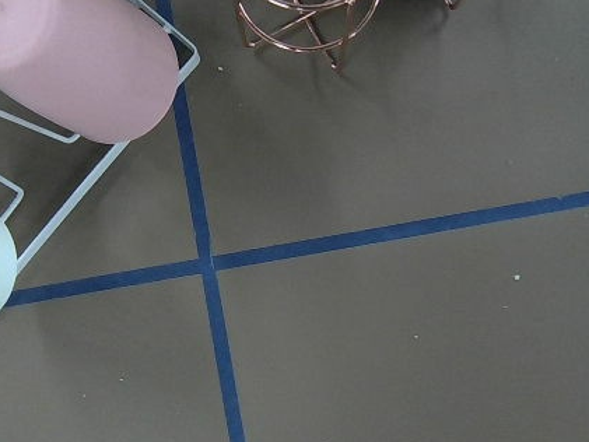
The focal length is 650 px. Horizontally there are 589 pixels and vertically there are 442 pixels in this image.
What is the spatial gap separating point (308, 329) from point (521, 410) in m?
0.146

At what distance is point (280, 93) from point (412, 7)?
0.105m

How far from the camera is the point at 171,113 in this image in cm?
43.3

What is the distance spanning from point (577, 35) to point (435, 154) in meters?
0.124

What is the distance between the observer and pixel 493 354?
1.377 ft

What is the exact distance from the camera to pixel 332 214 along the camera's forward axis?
0.428 meters

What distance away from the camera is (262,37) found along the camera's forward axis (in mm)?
406

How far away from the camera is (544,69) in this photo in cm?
43.7

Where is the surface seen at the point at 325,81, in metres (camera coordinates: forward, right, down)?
(0.435, 0.020, -0.092)

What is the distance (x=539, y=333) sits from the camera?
1.381 ft

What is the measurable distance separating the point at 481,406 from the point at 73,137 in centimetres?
31.5

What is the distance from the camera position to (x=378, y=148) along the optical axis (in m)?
0.432

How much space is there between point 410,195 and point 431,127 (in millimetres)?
47

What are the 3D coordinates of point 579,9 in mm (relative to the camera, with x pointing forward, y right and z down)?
(441, 191, -142)

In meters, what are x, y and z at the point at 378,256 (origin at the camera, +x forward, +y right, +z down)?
(0.425, 0.055, 0.023)

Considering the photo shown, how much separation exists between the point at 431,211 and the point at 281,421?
16.7 cm

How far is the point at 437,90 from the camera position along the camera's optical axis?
1.428 ft

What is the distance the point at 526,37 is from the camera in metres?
0.439
